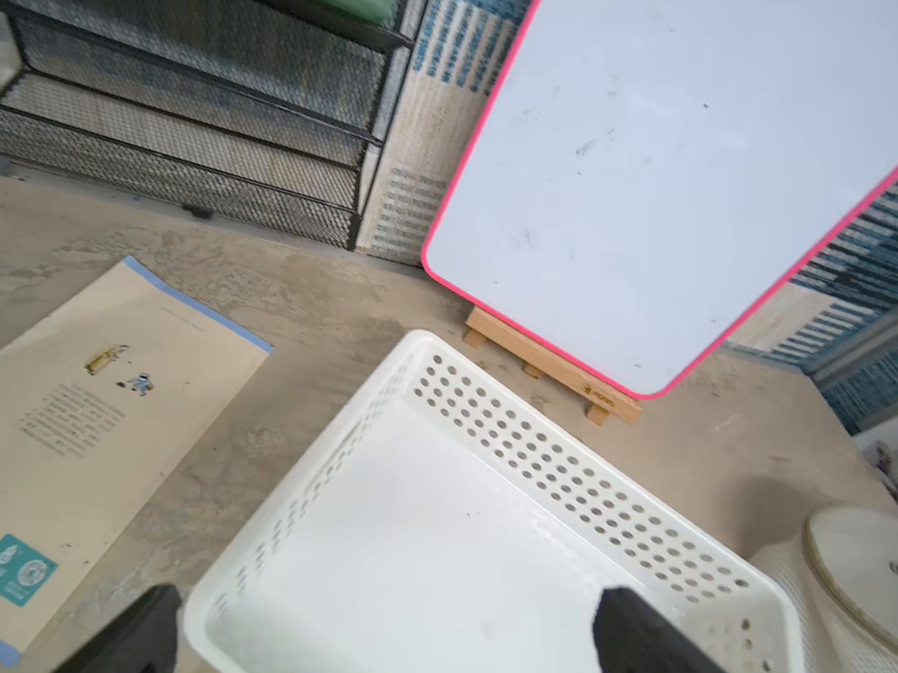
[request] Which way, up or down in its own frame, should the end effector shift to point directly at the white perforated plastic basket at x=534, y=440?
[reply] down
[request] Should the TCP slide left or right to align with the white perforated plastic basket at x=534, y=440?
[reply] right
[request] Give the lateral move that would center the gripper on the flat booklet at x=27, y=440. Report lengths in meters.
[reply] left: 0.249 m
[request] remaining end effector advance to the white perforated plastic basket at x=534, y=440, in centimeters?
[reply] 21.8 cm
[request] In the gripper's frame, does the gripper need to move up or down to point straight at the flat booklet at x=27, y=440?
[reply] down
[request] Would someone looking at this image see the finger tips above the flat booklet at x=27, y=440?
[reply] no
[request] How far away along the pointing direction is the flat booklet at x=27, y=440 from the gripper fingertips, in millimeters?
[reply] 180 mm
